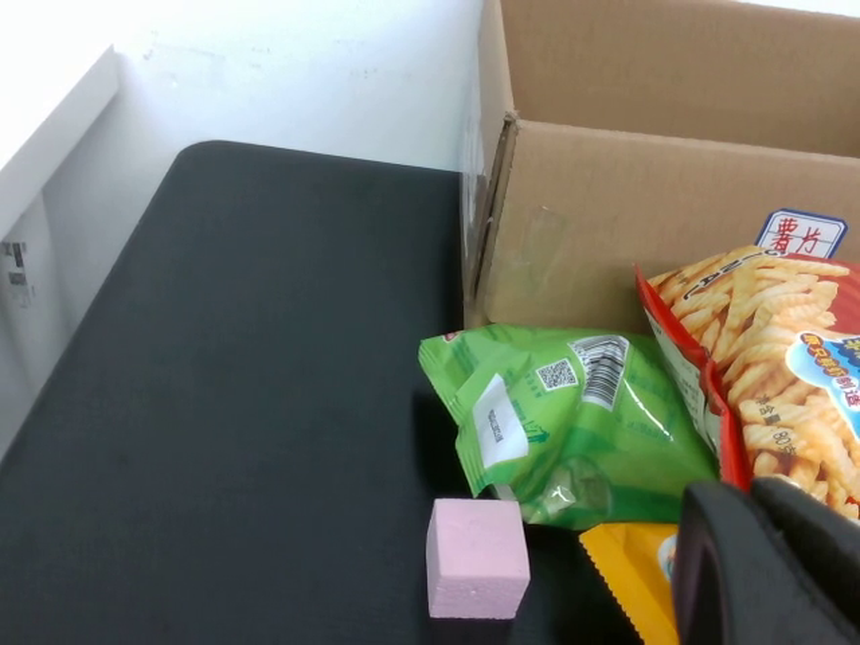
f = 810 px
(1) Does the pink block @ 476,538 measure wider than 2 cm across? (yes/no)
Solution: Yes.
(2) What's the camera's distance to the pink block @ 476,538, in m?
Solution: 0.293 m.
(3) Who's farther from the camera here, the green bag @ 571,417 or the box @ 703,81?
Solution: The box.
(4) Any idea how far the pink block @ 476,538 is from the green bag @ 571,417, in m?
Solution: 0.060 m.
